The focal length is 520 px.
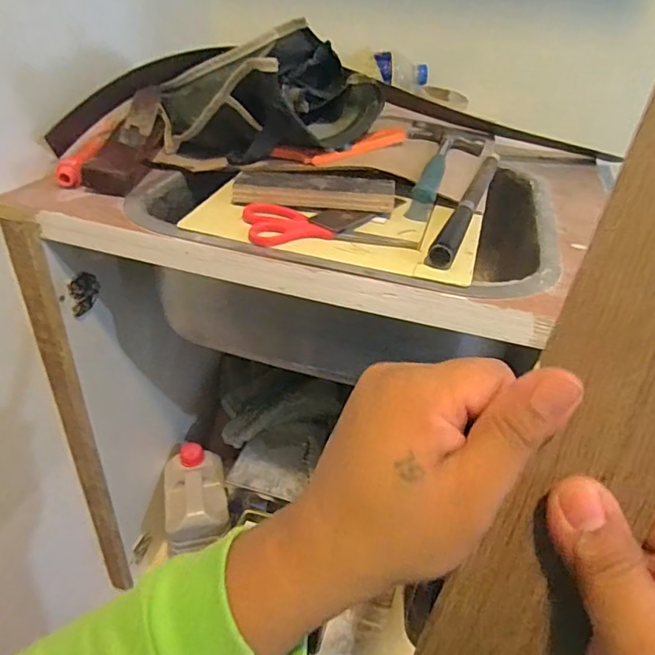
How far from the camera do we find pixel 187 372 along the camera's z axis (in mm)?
1002

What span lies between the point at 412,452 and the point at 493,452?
0.029 meters

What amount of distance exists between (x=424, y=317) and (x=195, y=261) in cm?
23.9

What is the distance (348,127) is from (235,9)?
1.414 ft

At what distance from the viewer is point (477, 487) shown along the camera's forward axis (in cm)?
18.5

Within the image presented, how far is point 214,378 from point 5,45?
2.384 feet

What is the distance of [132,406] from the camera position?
2.795 ft

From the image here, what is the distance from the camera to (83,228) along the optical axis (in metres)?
0.543

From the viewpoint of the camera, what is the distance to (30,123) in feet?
1.917

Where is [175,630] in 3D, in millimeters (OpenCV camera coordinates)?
(-62, 123, 209)

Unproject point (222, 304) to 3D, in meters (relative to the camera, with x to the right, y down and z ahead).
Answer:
(-0.122, -0.027, 0.595)

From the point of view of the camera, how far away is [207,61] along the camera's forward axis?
0.654 metres

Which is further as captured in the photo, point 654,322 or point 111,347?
point 111,347

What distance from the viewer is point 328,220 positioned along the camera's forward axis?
1.768ft

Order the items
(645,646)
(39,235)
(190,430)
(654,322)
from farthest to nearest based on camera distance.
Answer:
1. (190,430)
2. (39,235)
3. (654,322)
4. (645,646)

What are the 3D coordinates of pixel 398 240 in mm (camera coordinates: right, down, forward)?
(74, -91, 538)

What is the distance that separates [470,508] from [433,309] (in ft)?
1.025

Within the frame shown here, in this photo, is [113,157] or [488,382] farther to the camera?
[113,157]

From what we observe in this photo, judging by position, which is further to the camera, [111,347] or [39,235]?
[111,347]

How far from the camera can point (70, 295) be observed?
64.1 cm

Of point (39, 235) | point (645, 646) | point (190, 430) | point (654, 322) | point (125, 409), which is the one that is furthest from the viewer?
point (190, 430)

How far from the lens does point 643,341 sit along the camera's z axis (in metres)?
0.191

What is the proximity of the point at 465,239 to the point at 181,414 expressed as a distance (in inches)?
28.21
